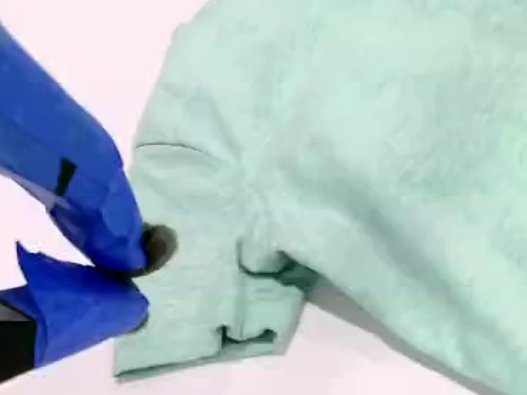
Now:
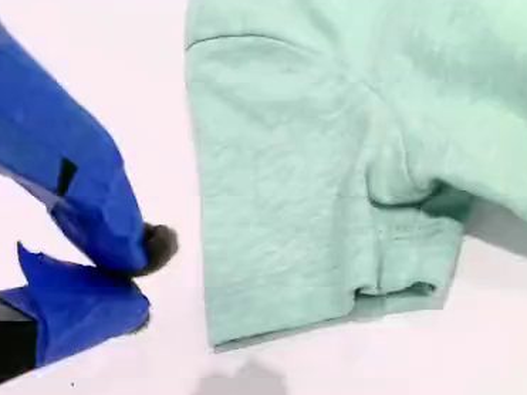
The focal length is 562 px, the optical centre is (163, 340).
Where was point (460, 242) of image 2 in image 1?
[302, 306]
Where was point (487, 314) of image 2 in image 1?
[314, 361]
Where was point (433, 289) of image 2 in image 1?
[276, 336]
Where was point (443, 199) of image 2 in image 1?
[292, 273]
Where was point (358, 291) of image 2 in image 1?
[224, 334]
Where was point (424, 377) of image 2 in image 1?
out of view
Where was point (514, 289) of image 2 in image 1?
[334, 343]
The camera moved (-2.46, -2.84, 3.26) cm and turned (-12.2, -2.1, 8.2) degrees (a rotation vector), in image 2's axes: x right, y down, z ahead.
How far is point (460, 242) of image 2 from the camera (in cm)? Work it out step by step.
Match in image 1: (302, 306)
Lens distortion: small
Without the rotation = (302, 306) rotated by (12.2, 2.1, -8.2) degrees = (315, 159)
Shift in x = 315 - 460 = -145 px
Pixels from centre = 315 - 163 = 152 px
Depth = (focal length * move right - pixels from centre * move ahead) / shift = (562 * (-2.46) - 152 * 3.26) / (-145) = (-1382.52 - 495.52) / (-145) = -1878.04 / (-145) = 13.0 cm
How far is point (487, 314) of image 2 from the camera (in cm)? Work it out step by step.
Match in image 1: (314, 361)
Lens distortion: small
Without the rotation = (314, 361) rotated by (12.2, 2.1, -8.2) degrees = (332, 216)
Shift in x = 332 - 487 = -155 px
Pixels from centre = 332 - 163 = 169 px
Depth = (focal length * move right - pixels from centre * move ahead) / shift = (562 * (-2.46) - 169 * 3.26) / (-155) = (-1382.52 - 550.94) / (-155) = -1933.46 / (-155) = 12.5 cm
